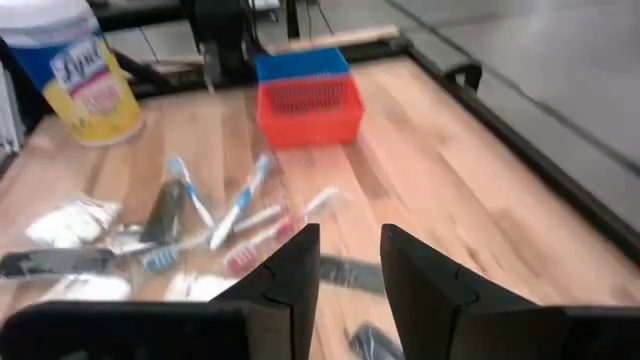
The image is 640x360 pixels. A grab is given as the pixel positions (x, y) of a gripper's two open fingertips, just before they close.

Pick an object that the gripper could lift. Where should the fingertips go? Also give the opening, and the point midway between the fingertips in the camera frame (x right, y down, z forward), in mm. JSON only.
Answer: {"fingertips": [[187, 206], [208, 199]], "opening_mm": 28, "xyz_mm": [-157, 27, 418]}

